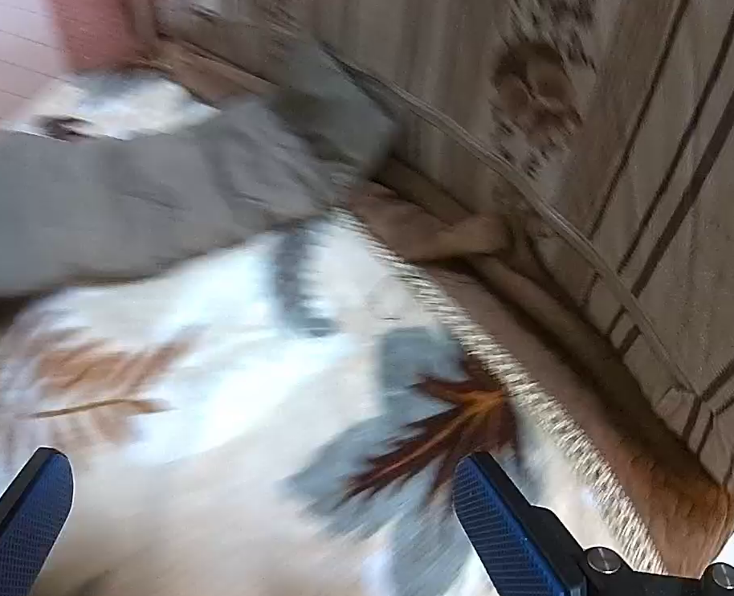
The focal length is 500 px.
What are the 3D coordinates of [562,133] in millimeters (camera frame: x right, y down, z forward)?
(100, -80, 222)

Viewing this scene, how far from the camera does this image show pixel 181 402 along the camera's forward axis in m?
0.22

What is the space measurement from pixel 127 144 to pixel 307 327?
18.4 centimetres

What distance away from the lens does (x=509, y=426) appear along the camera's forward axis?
0.22 m

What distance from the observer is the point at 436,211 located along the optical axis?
28.8 cm

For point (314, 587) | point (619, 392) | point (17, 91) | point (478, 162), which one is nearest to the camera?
point (314, 587)

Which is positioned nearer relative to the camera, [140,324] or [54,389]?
[54,389]

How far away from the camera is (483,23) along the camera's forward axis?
0.23 meters

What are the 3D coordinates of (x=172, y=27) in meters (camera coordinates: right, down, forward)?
(-0.205, -0.312, 0.469)

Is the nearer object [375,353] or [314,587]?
[314,587]

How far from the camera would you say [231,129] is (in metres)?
0.33

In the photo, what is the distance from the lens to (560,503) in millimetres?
201

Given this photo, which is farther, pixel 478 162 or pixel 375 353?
pixel 478 162

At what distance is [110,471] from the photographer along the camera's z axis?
186 mm

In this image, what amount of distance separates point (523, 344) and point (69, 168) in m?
0.29

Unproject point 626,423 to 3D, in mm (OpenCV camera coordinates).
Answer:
(137, 61, 225)

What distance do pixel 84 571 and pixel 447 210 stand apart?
26.3 cm

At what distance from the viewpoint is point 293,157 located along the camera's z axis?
1.041 ft

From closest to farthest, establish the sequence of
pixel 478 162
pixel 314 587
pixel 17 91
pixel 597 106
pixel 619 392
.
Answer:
pixel 314 587
pixel 597 106
pixel 619 392
pixel 478 162
pixel 17 91

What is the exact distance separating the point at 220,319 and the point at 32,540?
0.18 metres

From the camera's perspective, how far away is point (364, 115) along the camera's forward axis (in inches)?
11.98

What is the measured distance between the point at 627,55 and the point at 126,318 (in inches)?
11.23

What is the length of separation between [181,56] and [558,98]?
0.38 m
